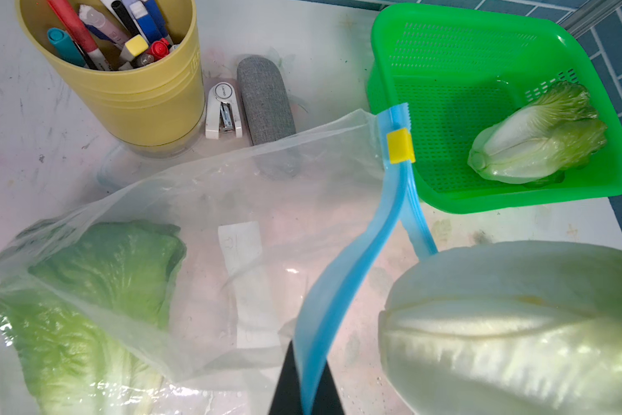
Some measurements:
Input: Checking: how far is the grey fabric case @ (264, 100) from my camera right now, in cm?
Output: 35.3 centimetres
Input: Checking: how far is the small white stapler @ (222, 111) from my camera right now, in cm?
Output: 34.5 centimetres
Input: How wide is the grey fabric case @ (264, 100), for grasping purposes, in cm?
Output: 5.9 centimetres
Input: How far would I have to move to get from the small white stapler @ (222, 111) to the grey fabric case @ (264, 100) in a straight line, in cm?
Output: 5.3 centimetres
